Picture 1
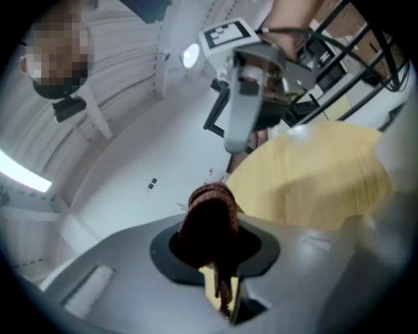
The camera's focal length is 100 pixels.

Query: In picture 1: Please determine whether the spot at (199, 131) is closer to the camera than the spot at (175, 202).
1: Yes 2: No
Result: 2
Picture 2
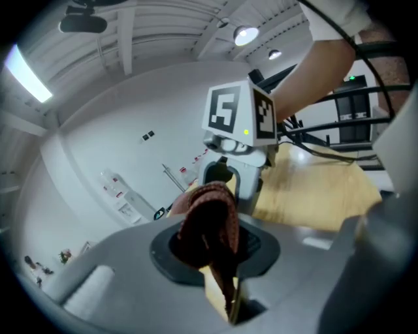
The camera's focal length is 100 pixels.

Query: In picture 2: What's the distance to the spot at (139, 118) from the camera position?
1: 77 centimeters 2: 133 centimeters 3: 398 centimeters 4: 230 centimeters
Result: 2
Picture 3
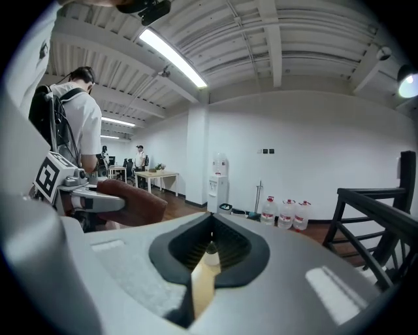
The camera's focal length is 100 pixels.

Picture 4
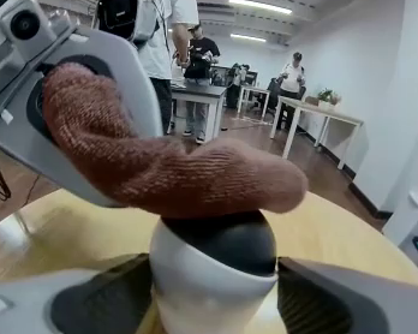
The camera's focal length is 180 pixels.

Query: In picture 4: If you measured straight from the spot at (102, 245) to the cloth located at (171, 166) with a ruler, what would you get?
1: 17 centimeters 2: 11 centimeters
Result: 1
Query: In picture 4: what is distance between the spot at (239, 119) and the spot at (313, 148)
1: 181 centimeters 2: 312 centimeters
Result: 1
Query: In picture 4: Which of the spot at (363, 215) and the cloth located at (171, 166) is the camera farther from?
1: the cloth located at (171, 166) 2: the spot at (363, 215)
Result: 2
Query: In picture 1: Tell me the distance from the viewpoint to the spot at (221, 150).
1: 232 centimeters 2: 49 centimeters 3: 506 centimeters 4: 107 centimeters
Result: 1
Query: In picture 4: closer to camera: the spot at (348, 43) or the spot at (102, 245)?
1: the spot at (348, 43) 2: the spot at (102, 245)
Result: 2
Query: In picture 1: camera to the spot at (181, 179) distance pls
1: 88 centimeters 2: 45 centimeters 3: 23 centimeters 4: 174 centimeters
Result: 4
